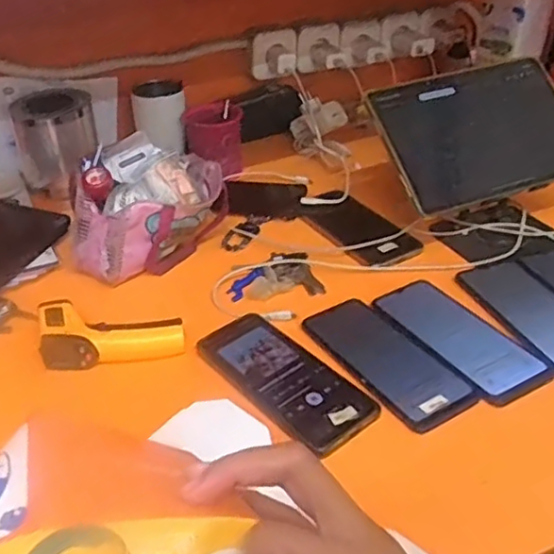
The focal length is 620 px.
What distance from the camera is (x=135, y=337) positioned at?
59.8 centimetres

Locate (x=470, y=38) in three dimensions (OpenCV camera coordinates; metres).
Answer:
(0.331, -0.411, 1.069)

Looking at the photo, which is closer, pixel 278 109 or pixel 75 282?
pixel 75 282

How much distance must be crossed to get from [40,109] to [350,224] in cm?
45.5

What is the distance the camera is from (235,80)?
99.4cm

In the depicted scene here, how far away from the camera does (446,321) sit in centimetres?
65.0

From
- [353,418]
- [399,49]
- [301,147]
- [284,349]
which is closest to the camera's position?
[353,418]

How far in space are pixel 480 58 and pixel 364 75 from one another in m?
0.181

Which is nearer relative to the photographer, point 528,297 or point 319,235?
point 528,297

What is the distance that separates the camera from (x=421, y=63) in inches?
40.32

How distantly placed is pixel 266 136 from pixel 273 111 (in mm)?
42

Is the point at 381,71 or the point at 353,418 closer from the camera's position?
the point at 353,418

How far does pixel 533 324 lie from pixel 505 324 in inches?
0.97

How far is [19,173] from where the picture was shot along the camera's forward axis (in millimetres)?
894

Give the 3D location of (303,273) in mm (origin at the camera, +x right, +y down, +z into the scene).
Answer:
(28, -6, 713)

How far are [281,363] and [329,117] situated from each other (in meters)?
0.547

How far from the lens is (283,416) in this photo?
21.42 inches

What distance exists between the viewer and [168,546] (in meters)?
0.226

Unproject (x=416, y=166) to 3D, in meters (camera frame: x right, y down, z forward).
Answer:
(0.197, -0.159, 0.900)

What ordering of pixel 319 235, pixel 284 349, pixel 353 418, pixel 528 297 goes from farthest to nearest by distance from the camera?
1. pixel 319 235
2. pixel 528 297
3. pixel 284 349
4. pixel 353 418

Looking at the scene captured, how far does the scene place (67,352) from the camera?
0.582 meters

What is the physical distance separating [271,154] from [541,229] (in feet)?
1.337

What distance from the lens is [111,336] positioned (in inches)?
23.35
